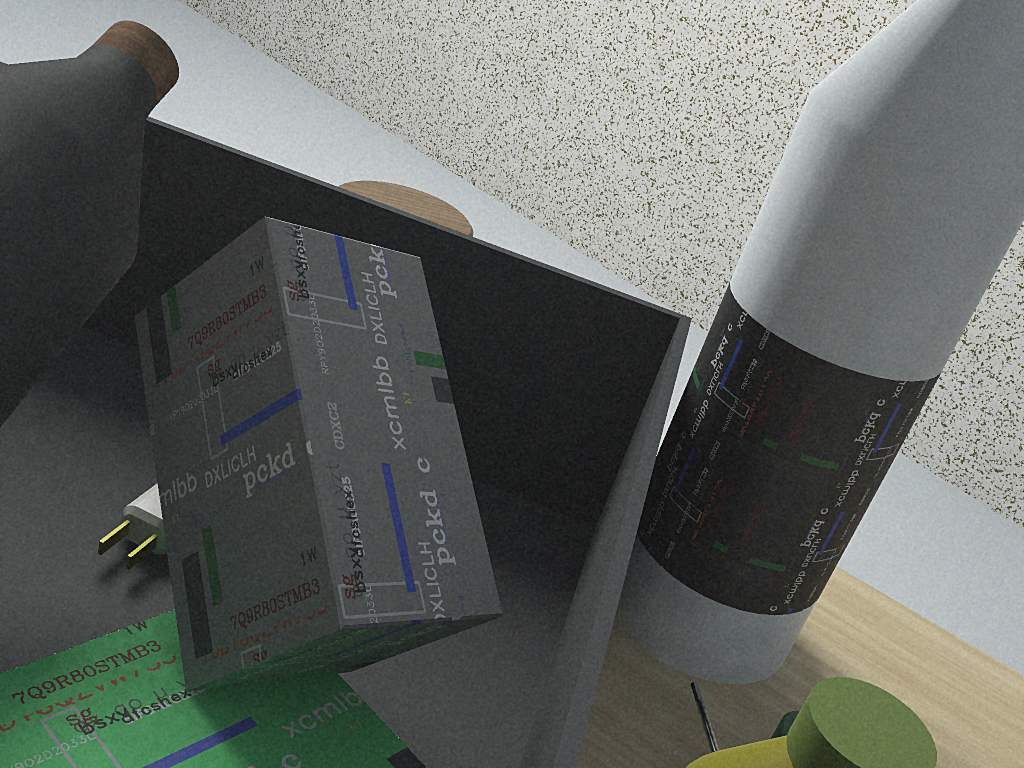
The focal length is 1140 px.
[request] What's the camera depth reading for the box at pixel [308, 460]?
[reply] 31.4 cm.
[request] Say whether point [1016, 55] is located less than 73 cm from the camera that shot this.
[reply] Yep.
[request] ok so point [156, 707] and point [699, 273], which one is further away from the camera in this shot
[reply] Point [699, 273].
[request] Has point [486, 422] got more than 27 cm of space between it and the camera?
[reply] Yep.
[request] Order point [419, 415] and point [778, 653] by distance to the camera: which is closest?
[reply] Point [419, 415].
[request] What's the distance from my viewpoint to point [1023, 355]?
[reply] 254.3 cm.
